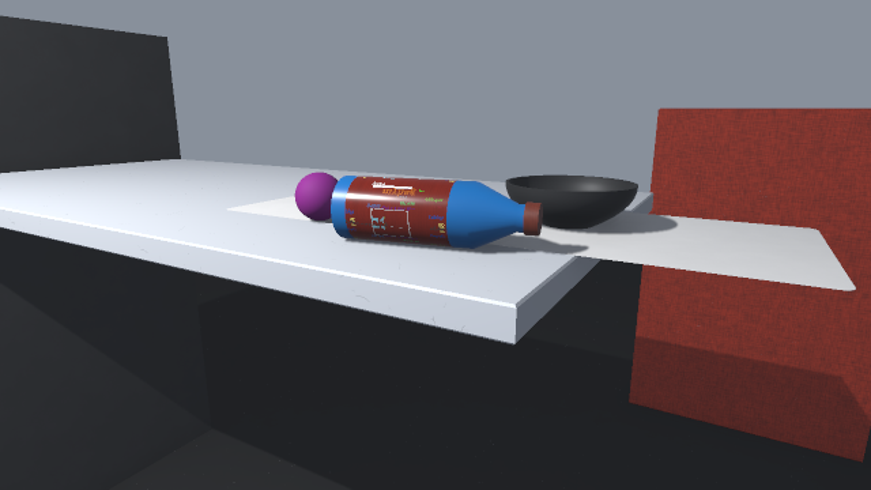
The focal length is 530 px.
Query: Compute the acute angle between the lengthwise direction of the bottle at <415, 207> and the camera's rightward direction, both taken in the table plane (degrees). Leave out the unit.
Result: 19
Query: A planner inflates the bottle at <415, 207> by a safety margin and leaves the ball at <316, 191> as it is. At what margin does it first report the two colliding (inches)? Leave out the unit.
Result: 2.1
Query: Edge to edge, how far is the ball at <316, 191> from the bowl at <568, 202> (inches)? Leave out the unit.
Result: 7.5
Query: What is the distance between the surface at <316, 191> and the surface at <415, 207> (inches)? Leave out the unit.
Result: 6.5
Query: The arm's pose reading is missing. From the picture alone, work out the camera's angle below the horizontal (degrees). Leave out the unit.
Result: 14
